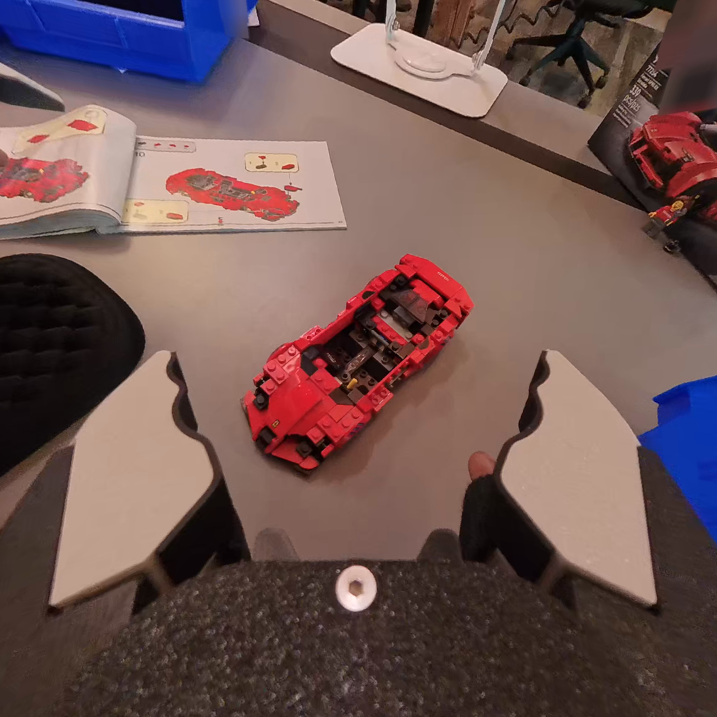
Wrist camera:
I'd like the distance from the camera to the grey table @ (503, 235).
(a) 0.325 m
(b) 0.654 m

(a) 0.325 m

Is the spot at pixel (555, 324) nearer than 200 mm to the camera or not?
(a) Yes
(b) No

(b) No

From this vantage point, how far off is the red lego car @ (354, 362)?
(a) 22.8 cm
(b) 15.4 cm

(a) 22.8 cm

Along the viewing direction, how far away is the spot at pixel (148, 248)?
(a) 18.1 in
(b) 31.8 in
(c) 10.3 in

(c) 10.3 in

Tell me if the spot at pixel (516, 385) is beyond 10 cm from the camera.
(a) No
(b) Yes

(b) Yes

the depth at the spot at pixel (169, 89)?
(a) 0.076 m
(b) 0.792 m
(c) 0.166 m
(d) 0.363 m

(d) 0.363 m

